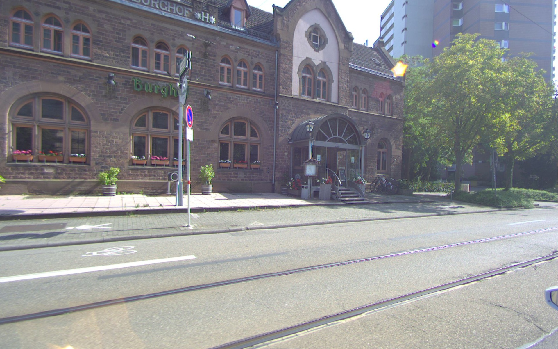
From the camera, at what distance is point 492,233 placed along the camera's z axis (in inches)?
316

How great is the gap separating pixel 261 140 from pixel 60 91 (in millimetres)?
8984

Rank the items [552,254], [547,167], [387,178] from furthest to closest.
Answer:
[547,167] → [387,178] → [552,254]

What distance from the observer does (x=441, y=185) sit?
28374 mm

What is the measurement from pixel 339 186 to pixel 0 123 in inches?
566

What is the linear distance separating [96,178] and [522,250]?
14.2 m

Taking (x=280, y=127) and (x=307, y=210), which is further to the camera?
(x=280, y=127)

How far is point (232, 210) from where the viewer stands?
35.3ft

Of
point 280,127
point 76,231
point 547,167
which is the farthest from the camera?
point 547,167

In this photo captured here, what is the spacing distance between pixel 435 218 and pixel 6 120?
16.6m

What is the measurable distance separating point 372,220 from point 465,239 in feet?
11.9

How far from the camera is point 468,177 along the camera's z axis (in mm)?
44777

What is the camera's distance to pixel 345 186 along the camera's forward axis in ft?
50.0

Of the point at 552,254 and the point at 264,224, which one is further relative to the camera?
the point at 264,224

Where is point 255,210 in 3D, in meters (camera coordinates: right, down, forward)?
(-0.99, 1.25, 10.87)

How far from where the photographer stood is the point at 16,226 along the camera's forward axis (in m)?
7.10

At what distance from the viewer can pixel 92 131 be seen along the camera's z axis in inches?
469

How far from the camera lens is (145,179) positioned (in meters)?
12.9

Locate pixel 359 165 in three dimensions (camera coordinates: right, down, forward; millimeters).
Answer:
(4406, -589, 16095)

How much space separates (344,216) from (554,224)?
7204 mm

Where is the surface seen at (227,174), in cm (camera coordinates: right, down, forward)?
(-282, -13, 1491)

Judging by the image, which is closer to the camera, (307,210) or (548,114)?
(307,210)

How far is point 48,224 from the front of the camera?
745 centimetres
